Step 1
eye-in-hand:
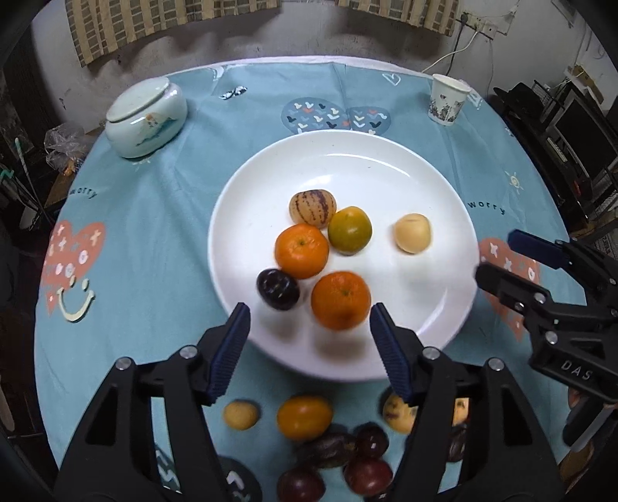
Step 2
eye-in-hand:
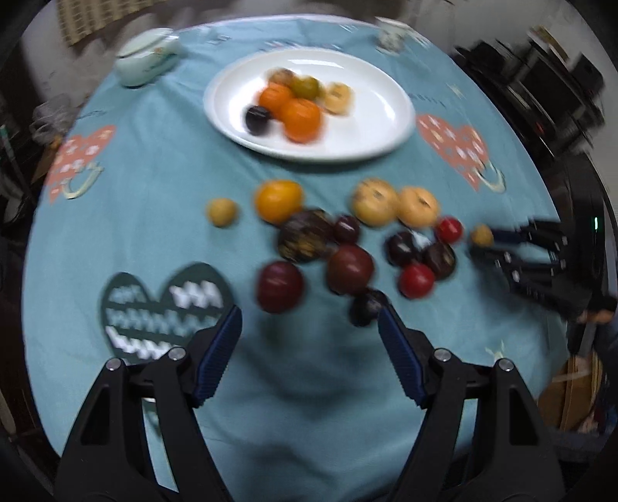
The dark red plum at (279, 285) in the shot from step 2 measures 3.4 cm across.
